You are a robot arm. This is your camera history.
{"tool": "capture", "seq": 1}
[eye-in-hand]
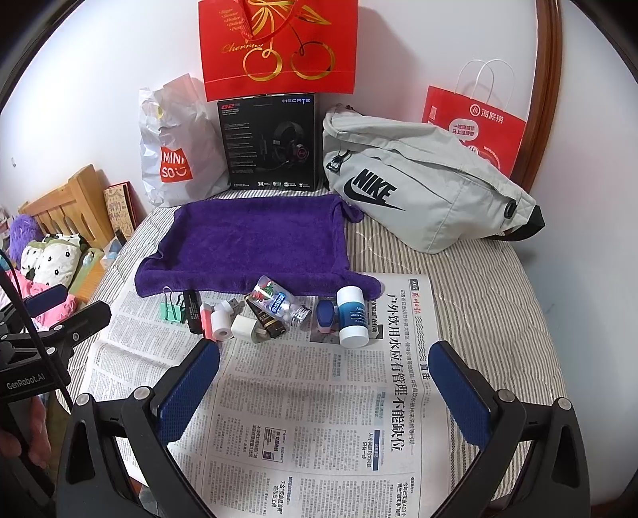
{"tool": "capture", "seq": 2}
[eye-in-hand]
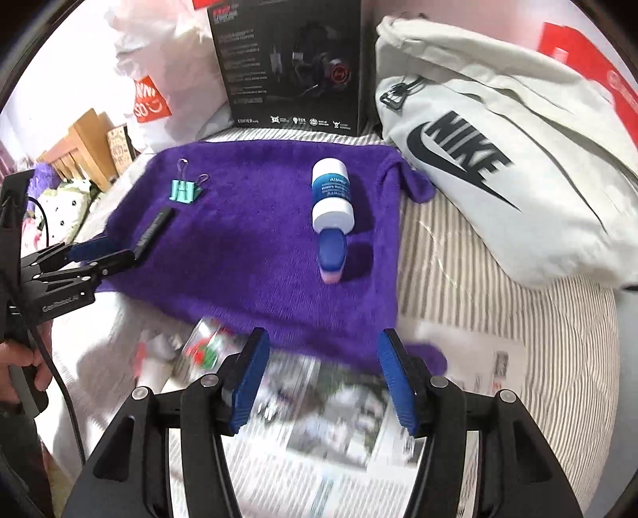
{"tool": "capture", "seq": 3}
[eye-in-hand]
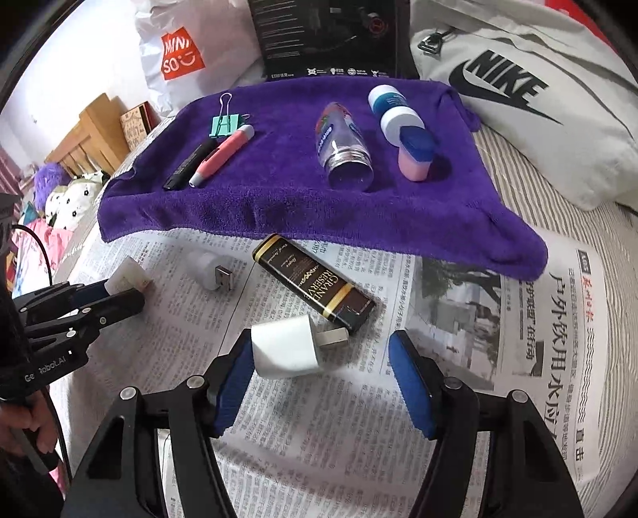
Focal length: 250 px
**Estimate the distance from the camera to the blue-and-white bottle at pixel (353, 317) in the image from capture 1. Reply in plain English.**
The camera is 29.1cm from the blue-and-white bottle at pixel (353, 317) in the image from capture 1.

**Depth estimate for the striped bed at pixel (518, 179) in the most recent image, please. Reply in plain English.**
Somewhere near 16.7cm.

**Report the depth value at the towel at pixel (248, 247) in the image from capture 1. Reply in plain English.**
It's roughly 41.5cm from the lens.

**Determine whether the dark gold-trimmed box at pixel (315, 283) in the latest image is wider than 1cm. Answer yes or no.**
yes

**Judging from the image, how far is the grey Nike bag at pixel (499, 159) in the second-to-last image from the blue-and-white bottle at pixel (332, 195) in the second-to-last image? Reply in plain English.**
My estimate is 15.1cm.

